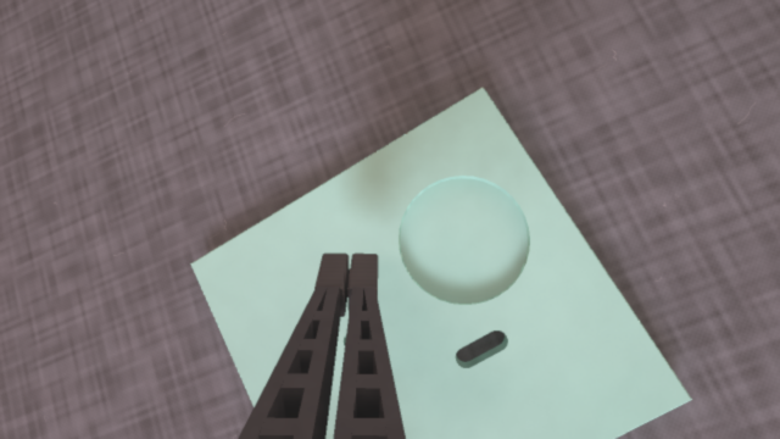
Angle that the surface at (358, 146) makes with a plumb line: 90°
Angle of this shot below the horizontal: 78°
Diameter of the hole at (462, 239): 5 cm
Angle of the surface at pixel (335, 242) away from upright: 90°
